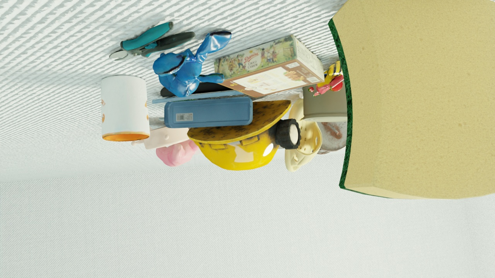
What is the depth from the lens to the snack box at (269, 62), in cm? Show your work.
Edge pixels: (220, 83), (318, 59)
True size parallel to the image plane ≈ 17.4 cm
Size in the image = sqrt((318 - 220)^2 + (83 - 59)^2) = 101 px
Focal length ≈ 350 px
Distance from the camera = focal length * true size / size in the image = 350 * 17.4 / 101 = 60.3 cm
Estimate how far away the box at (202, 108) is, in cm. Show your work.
Edge pixels: (164, 111), (253, 108)
True size parallel to the image plane ≈ 18.3 cm
Size in the image = sqrt((253 - 164)^2 + (111 - 108)^2) = 89 px
Distance from the camera = focal length * true size / size in the image = 350 * 18.3 / 89 = 72.0 cm
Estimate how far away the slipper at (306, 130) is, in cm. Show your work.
Edge pixels: (301, 98), (293, 172)
True size parallel to the image plane ≈ 19.6 cm
Size in the image = sqrt((301 - 293)^2 + (172 - 98)^2) = 74 px
Distance from the camera = focal length * true size / size in the image = 350 * 19.6 / 74 = 92.7 cm
